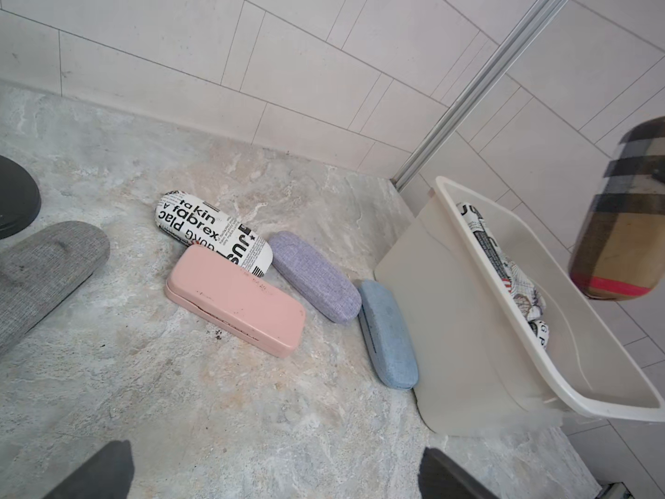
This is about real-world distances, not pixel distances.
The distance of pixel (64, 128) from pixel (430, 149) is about 0.780m.
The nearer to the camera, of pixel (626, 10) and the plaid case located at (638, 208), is the plaid case located at (638, 208).
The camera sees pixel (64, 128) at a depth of 0.373m.
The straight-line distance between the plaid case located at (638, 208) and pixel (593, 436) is 0.498m.
